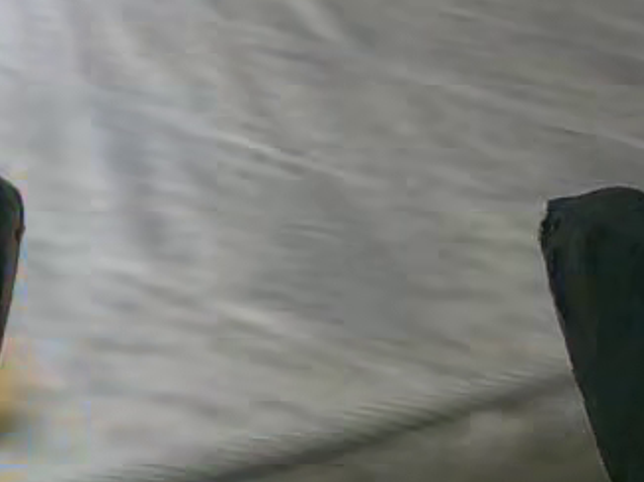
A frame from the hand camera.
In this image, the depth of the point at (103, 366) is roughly 0.27 meters.
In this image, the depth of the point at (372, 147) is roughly 0.40 meters.
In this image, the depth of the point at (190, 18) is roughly 0.47 meters.
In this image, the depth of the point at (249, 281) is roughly 0.31 meters.
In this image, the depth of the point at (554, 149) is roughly 0.41 meters.
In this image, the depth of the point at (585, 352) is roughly 0.10 meters.
